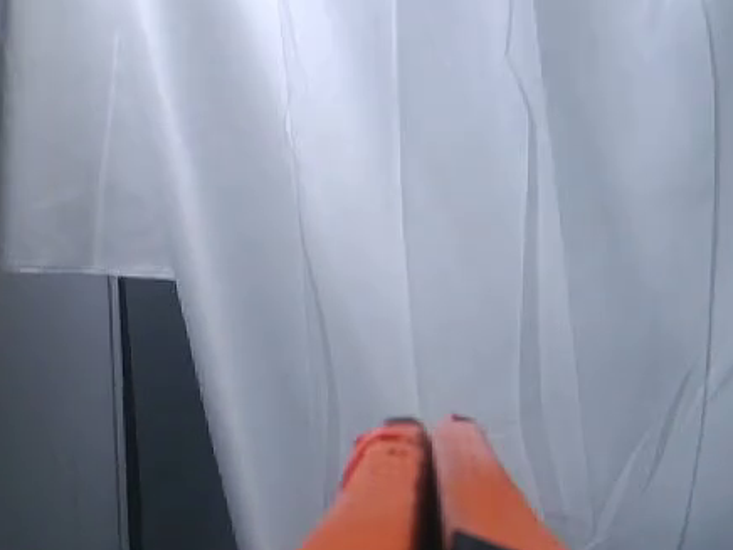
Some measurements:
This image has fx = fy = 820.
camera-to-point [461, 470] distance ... 9.7 cm
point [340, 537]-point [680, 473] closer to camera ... point [340, 537]
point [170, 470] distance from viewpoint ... 118.1 cm
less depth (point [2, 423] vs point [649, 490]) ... point [649, 490]
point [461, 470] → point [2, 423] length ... 117.4 cm
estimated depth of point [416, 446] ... 10.4 cm
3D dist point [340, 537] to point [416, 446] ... 2.2 cm
